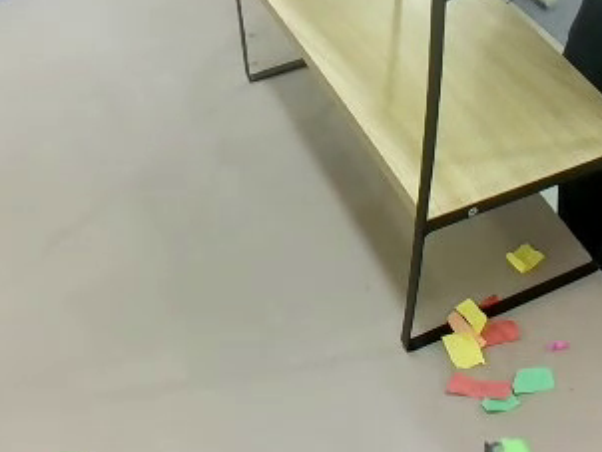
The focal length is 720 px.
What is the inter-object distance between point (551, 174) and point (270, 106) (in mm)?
385

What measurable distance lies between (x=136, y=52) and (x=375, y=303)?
477 mm

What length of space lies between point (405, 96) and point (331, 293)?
0.187 m

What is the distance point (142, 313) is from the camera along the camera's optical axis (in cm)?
62.9

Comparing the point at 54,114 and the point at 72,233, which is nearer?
the point at 72,233

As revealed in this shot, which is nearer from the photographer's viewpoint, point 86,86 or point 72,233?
point 72,233

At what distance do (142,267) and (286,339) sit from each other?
159mm

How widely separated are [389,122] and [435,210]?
92 millimetres

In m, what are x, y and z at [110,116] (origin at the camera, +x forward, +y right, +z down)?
(0.806, -0.219, -0.128)

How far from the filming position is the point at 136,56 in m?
0.880

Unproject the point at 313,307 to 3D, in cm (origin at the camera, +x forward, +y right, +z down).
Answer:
(62.3, 1.2, 7.1)

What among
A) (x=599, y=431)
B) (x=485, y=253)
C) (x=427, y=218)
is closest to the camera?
(x=427, y=218)

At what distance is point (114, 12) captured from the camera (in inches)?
37.52

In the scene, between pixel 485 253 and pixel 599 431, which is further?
pixel 485 253

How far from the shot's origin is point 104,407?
0.570 m

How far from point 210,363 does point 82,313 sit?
0.135m

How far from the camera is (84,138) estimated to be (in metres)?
0.785

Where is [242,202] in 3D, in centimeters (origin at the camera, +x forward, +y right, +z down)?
(70.6, -5.8, -2.4)

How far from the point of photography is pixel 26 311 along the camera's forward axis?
0.636m

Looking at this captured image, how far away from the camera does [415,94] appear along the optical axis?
55.2cm

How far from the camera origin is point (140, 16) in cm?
93.9

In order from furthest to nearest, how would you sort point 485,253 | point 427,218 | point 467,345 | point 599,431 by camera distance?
point 485,253, point 467,345, point 599,431, point 427,218

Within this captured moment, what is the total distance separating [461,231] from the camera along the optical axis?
668 millimetres
